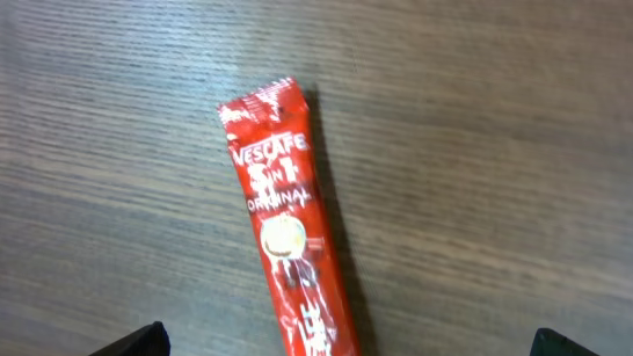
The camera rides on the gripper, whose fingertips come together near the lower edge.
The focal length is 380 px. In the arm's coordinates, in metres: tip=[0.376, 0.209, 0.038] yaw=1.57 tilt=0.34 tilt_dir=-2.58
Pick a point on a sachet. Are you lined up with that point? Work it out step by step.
Sachet: at (297, 267)
Going straight down, the gripper lands at: (373, 280)
Offset right in the picture ≈ -0.027 m
Offset up in the picture ≈ 0.007 m
Picture right, in the arm's axes = (cos(yaw), sin(yaw)) = (cos(1.57), sin(1.57)) = (0.001, 1.000)
Picture up, in the arm's axes = (-sin(yaw), cos(yaw)) = (-1.000, 0.001)
Move = offset right × picture right + offset up × picture up = -0.027 × (0.001, 1.000) + 0.007 × (-1.000, 0.001) = (-0.007, -0.027) m
Target = tip + move = (0.376, 0.209) + (-0.007, -0.027) = (0.369, 0.182) m
Length of the move = √((-0.007)² + (-0.027)²) = 0.028 m
Lined up (within 0.02 m)? 0.028 ≥ 0.02, so no
